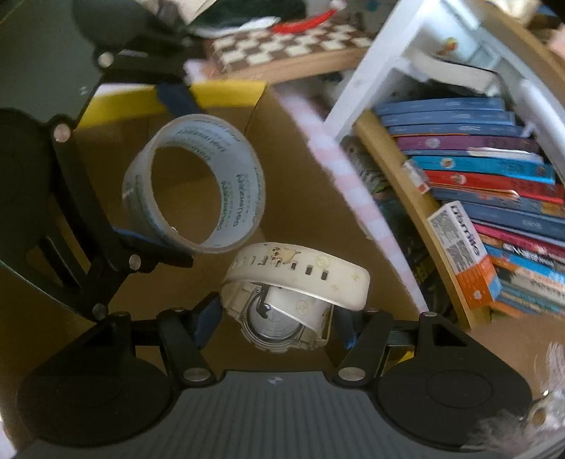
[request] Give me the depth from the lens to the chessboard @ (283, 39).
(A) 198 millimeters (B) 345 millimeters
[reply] B
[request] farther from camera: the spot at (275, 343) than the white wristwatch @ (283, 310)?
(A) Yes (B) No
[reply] A
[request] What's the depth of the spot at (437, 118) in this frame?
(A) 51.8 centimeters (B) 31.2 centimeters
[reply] B
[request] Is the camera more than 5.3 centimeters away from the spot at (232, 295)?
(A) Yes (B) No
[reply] A
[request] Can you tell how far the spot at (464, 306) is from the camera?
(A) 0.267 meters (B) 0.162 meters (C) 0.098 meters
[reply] A
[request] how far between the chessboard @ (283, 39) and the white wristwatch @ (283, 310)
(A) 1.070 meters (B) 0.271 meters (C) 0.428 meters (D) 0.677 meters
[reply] C
